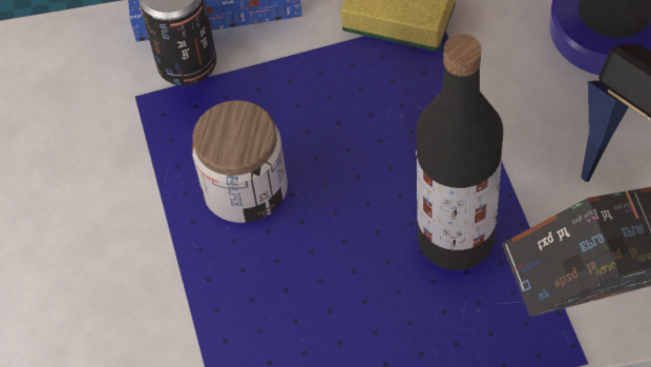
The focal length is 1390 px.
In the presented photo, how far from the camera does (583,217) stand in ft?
3.460

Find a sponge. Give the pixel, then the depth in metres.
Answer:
(398, 6), 1.487 metres

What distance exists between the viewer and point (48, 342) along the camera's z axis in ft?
4.403

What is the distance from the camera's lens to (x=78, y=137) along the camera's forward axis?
1469 millimetres

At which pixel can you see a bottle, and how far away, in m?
(458,164), 1.197 m

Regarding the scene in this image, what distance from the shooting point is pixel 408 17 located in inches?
58.19

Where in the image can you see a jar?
(239, 161)

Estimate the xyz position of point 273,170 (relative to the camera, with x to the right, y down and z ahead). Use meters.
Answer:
(-0.050, -0.012, 1.346)

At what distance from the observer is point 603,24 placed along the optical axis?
4.725 ft

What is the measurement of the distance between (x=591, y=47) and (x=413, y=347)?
378 millimetres

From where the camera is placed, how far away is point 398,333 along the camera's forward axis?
52.03 inches

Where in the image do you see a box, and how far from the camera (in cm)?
(612,245), 104.5 cm

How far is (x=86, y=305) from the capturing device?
136.1 cm

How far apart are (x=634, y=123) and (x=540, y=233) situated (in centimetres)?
39.3

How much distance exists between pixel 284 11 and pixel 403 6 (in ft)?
0.442

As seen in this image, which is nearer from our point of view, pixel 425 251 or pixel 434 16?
pixel 425 251

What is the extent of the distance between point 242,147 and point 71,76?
0.284m

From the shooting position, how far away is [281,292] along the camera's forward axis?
1353 millimetres

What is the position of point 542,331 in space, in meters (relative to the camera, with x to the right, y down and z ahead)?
(0.204, 0.139, 1.314)
